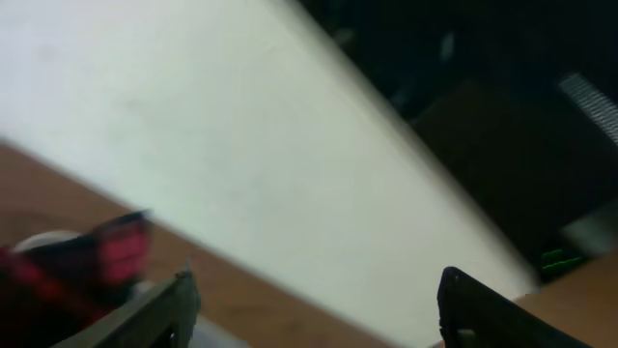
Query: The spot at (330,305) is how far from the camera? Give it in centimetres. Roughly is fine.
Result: 70
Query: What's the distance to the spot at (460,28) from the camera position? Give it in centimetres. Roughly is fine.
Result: 49
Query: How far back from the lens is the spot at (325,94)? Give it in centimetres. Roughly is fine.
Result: 43
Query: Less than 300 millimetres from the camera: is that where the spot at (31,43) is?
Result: no
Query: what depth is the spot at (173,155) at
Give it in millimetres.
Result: 457
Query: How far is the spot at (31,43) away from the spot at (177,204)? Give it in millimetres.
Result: 268
